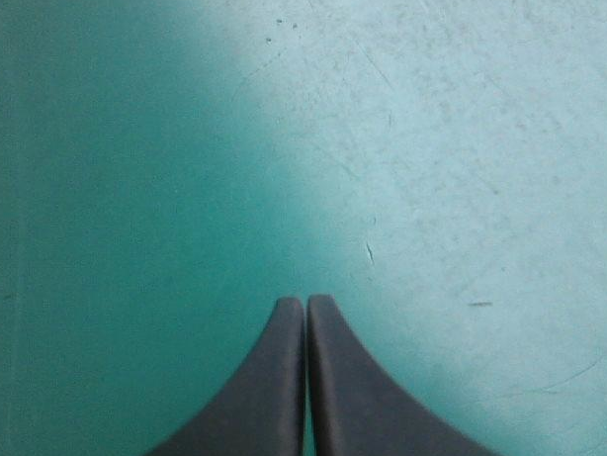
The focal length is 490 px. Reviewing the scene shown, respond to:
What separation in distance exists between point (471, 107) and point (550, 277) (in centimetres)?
8.5

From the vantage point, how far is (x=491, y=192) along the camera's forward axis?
0.218 metres

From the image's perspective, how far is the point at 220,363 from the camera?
0.222 m

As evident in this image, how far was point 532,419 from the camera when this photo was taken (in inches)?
7.50

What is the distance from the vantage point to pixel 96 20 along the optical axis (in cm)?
30.3

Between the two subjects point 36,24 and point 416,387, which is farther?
point 36,24

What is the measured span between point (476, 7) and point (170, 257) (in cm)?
20.0

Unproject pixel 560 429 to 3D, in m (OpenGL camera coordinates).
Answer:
(0.095, -0.075, -0.188)

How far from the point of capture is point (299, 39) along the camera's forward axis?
0.266 meters

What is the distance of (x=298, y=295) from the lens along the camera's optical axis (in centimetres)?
22.4

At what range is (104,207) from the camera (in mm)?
260

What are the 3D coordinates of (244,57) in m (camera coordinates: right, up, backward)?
(-0.033, 0.095, -0.270)

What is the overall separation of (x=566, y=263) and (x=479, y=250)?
0.109 feet

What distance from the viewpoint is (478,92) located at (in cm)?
23.3

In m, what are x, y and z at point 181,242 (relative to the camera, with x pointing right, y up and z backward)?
(-0.061, -0.007, -0.244)

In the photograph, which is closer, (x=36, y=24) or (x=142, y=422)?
(x=142, y=422)

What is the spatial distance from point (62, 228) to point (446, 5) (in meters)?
0.234

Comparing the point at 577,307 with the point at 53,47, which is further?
the point at 53,47

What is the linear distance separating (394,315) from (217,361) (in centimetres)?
8.1

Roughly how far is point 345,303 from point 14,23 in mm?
286

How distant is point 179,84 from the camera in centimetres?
27.4
